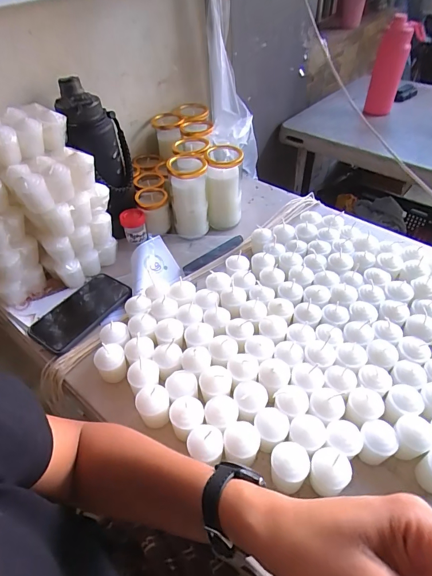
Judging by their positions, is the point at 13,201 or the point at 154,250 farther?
the point at 154,250

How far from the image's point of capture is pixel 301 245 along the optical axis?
614 millimetres

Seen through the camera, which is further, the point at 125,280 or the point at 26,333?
the point at 125,280

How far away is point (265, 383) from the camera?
0.434 metres

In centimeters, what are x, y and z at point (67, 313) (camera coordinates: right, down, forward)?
(-28.9, 5.0, 69.3)

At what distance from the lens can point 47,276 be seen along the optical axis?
622 mm

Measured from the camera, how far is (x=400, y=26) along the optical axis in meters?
1.000

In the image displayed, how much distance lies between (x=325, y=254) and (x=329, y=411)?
0.284m

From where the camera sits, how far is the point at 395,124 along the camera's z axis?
1.127m

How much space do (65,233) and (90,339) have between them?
0.168 meters

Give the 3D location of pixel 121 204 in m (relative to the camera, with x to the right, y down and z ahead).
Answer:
(-0.174, -0.155, 0.655)

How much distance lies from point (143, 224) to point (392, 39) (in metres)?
0.924

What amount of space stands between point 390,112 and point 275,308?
1017mm

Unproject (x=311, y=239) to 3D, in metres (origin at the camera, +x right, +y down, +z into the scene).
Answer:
(0.169, -0.087, 0.629)

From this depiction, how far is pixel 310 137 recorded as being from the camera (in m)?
1.071

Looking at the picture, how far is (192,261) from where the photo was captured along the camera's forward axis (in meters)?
0.641

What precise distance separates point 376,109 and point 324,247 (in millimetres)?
778

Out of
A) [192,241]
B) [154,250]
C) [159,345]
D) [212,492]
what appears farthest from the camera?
[192,241]

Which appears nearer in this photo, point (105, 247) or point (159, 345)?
point (159, 345)

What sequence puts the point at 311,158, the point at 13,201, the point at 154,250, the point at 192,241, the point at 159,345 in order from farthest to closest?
the point at 311,158, the point at 192,241, the point at 154,250, the point at 13,201, the point at 159,345

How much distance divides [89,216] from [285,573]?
1.700ft

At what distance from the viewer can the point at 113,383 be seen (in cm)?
47.7

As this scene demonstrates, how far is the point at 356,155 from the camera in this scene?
39.18 inches
